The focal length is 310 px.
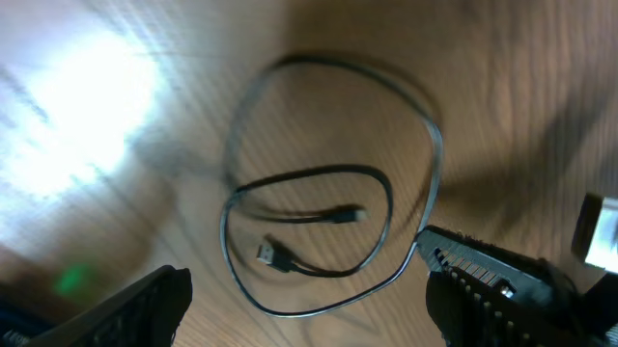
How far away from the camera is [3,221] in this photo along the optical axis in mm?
205

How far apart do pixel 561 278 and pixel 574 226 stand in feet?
0.654

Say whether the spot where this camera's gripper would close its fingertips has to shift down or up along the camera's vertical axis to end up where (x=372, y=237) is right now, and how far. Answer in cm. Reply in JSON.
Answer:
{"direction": "down", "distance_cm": 2.3}

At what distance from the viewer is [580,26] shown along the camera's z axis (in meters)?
0.219

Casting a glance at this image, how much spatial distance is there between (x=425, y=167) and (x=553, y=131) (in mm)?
116

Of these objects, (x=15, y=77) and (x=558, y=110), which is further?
(x=558, y=110)

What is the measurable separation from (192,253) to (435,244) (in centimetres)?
18.6

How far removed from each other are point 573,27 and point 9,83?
35.6 cm

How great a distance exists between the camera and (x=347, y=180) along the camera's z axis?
0.800ft

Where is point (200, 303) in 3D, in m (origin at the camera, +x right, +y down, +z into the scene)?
(-0.099, 0.115, 0.277)

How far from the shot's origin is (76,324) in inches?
2.38

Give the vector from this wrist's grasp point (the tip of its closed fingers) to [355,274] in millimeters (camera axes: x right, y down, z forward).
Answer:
(43, 62, 203)

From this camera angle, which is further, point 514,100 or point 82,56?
point 514,100

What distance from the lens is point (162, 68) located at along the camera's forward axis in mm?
180

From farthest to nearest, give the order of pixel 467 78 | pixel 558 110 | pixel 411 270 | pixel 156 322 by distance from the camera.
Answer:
pixel 411 270 > pixel 558 110 > pixel 467 78 > pixel 156 322

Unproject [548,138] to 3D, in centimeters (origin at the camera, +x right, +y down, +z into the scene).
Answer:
(20.2, -3.1, 26.4)

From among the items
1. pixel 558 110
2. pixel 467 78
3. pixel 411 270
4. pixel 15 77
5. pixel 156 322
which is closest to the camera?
pixel 156 322

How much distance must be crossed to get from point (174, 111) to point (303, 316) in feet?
0.760

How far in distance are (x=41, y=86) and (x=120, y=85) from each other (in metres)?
0.040

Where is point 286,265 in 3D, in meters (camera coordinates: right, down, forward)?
(-0.022, 0.079, 0.272)

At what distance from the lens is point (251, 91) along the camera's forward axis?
19.6 centimetres

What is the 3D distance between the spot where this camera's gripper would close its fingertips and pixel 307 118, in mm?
137

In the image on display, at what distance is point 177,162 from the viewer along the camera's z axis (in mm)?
209

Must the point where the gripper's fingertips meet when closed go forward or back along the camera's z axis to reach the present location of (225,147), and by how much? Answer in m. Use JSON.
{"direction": "forward", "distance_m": 0.116}

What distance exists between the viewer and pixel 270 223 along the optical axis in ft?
0.817

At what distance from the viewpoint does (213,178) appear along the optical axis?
0.221 meters

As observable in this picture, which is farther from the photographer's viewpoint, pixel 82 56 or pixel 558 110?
pixel 558 110
